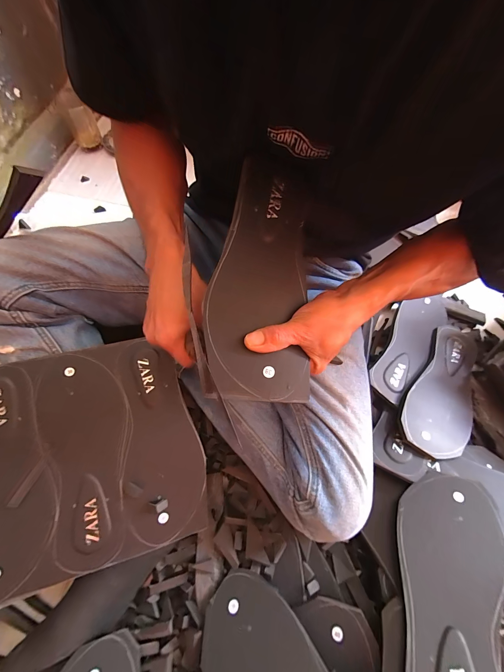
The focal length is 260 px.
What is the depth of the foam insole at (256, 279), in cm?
25.4
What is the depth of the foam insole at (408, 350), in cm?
46.6
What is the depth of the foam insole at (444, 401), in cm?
42.9
